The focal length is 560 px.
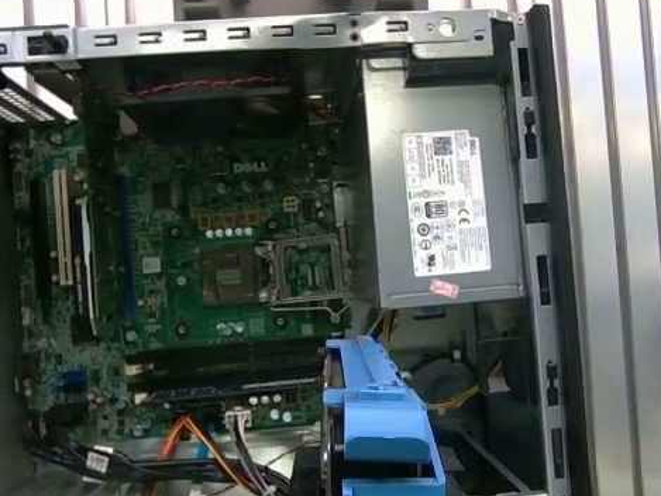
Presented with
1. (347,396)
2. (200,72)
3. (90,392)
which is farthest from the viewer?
(90,392)

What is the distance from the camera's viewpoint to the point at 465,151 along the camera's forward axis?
30.5 centimetres

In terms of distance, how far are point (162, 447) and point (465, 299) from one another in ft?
0.767

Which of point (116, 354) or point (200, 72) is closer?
point (200, 72)

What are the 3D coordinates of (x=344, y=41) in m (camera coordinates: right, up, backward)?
(0.007, 0.107, -0.290)

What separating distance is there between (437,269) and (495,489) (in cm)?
13.6

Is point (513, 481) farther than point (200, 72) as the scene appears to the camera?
Yes

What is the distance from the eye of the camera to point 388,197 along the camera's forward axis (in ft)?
0.990

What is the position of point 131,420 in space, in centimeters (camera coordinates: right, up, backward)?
(-15.0, -13.1, -42.1)

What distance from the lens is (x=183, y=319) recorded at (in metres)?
0.429

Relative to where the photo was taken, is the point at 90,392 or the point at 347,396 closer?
the point at 347,396

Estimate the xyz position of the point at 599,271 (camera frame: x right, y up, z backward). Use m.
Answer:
(0.230, -0.020, -0.474)

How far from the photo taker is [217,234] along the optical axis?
42.7 cm

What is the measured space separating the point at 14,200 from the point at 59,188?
41mm

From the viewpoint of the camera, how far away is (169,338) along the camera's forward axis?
1.401 ft

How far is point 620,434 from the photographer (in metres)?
0.469

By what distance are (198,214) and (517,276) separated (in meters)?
0.245

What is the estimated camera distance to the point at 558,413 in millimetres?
292

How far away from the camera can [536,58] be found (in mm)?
298

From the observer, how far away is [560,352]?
0.961 feet

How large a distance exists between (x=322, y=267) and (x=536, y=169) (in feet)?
0.624

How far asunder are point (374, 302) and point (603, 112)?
303 millimetres

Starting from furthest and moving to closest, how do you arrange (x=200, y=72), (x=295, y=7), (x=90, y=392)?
(x=295, y=7) > (x=90, y=392) > (x=200, y=72)
